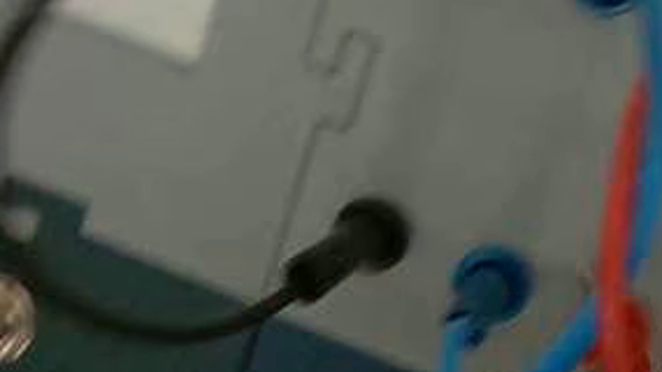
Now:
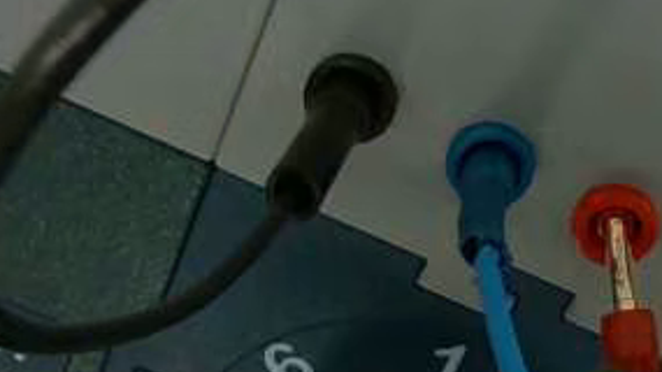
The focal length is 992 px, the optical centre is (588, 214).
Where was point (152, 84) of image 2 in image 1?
[215, 246]
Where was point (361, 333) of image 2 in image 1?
out of view
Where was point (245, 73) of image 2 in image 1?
[286, 224]
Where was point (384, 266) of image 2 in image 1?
out of view
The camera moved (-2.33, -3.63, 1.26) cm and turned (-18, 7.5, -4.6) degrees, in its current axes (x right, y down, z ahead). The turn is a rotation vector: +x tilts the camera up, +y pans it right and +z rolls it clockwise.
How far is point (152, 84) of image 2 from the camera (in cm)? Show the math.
Same point in image 1: (215, 246)
Lens distortion: small
With the camera's turn undone = (215, 246) rotated by (18, -7.5, 4.6) degrees = (47, -122)
Parallax in y = -122 − 84 = -206 px
Pixels from centre = -122 − 214 = -336 px
Depth = (focal length × move down − pixels from centre × move ahead) ÷ parallax = (992 × (-3.63) − (-336) × 1.26) ÷ (-206) = (-3600.96 − (-423.36)) ÷ (-206) = -3177.6 ÷ (-206) = 15.4 cm
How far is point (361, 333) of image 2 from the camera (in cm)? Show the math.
Same point in image 1: out of view, so can't triangulate
Estimated depth ≈ 17.3 cm
